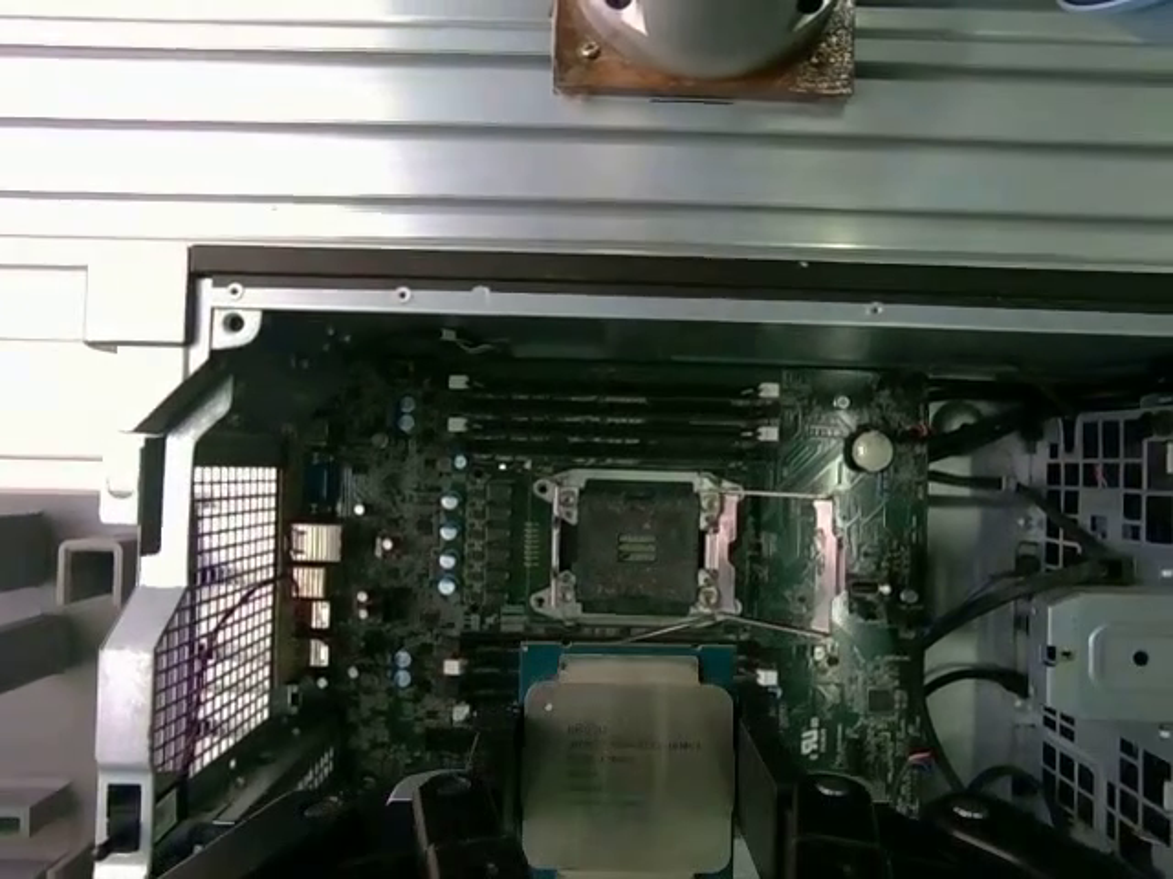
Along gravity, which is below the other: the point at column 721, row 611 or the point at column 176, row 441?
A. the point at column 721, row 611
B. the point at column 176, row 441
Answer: A
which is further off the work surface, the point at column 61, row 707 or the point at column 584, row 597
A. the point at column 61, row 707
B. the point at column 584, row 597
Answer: B
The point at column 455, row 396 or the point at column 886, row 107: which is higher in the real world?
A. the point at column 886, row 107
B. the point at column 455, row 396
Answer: B
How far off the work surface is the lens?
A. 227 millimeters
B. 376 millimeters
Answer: B
